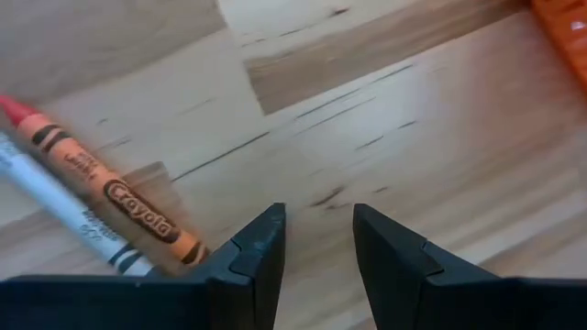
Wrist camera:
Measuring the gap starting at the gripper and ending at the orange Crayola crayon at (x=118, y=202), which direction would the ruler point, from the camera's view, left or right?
left
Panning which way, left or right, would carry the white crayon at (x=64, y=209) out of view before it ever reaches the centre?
right
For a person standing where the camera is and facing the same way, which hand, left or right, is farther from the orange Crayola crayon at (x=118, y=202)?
right
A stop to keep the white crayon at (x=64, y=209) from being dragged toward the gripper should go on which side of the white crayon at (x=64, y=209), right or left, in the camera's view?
right
